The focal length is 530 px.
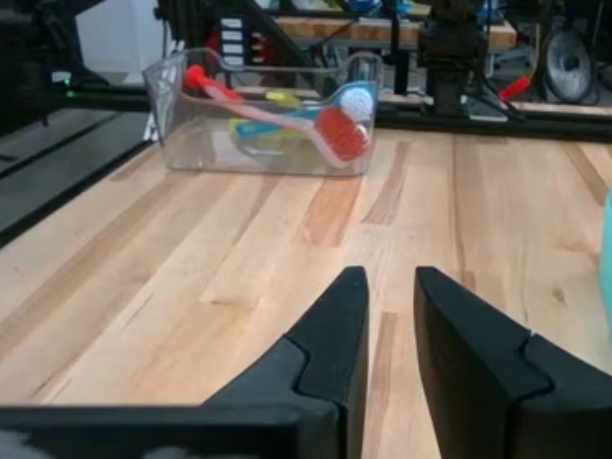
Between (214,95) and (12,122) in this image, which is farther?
(12,122)

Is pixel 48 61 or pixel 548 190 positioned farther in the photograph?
pixel 48 61

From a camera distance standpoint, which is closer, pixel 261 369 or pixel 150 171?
pixel 261 369

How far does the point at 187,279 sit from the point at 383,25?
145.1 centimetres

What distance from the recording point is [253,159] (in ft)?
1.94

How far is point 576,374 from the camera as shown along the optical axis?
6.2cm

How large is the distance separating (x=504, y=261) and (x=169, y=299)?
0.26 metres

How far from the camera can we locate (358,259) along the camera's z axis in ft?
1.43

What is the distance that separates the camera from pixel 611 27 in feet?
11.16

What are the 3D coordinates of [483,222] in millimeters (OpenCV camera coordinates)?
(165, -7, 486)

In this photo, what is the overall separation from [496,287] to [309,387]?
36.3 centimetres

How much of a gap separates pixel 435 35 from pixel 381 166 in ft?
0.63

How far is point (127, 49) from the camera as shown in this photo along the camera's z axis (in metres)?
3.66

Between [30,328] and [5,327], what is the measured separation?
0.68 inches

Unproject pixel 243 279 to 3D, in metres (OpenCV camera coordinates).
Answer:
(-0.046, 0.037, 0.413)

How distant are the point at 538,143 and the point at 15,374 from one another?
622mm

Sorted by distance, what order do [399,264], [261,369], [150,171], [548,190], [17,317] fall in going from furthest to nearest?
[150,171] > [548,190] > [399,264] > [17,317] > [261,369]

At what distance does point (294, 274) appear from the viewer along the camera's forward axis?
418 millimetres

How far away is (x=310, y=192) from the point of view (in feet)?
1.81

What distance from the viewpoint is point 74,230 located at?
0.49 metres

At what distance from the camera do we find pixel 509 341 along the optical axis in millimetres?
71

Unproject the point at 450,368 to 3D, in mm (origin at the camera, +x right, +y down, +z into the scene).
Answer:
(22, 21, 80)

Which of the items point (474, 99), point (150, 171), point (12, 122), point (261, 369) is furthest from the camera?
point (12, 122)
